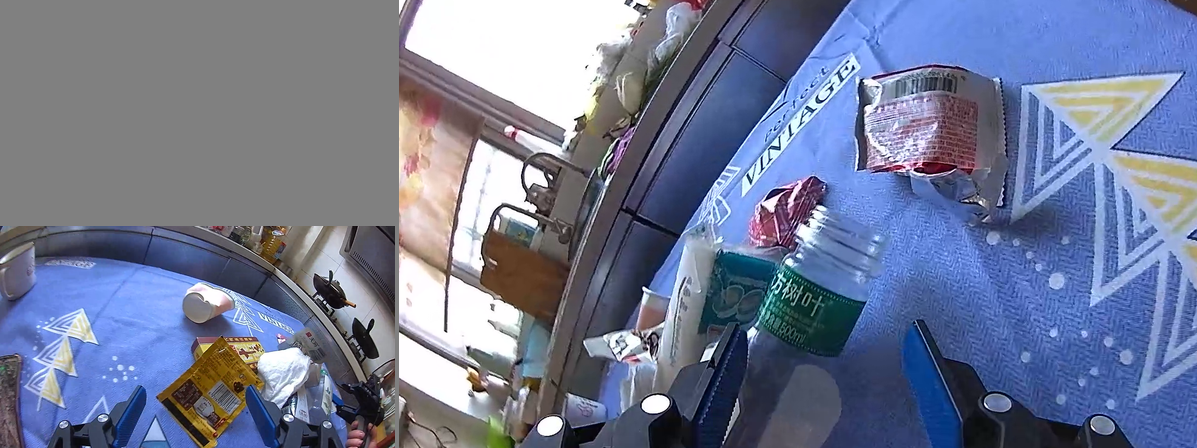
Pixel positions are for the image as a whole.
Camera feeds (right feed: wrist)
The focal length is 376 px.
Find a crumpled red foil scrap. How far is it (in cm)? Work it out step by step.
Location: (786, 207)
Endpoints: (759, 246), (805, 177)
Apparent span = sqrt((805 - 759)^2 + (246 - 177)^2) = 83 px
Actual span ≈ 5.7 cm
Distance from the camera = focal length * actual span / apparent span = 376 * 5.7 / 83 = 25.8 cm
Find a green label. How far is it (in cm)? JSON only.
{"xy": [801, 329], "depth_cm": 13.9}
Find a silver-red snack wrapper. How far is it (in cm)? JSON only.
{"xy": [929, 129], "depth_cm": 15.1}
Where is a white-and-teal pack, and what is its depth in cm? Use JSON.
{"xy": [711, 293], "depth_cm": 17.3}
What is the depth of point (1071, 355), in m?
0.097
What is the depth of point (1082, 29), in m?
0.120
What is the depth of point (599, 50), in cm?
91.7
